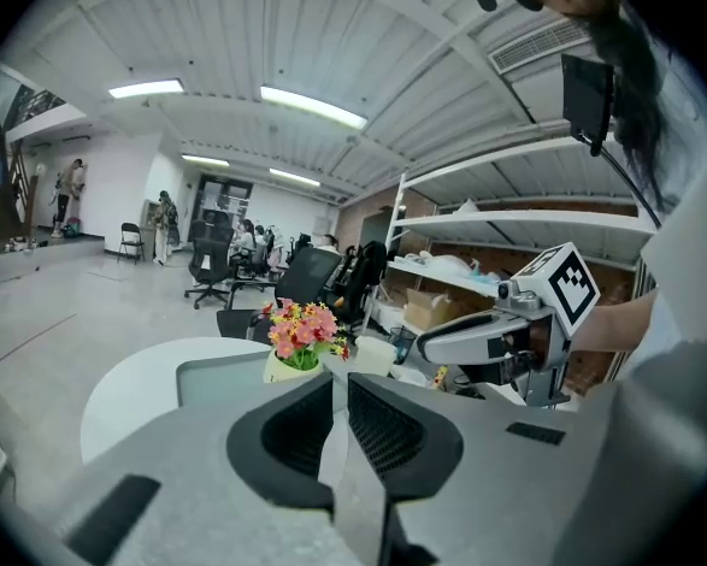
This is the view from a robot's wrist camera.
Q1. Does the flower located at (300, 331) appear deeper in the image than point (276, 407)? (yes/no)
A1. yes

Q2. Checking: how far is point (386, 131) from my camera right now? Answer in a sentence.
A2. I'd say 2.21m.

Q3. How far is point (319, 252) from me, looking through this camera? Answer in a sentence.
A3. Its depth is about 1.18m.

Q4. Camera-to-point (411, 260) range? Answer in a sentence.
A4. That's 1.60m.

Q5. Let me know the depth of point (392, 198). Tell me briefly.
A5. Roughly 3.32m.

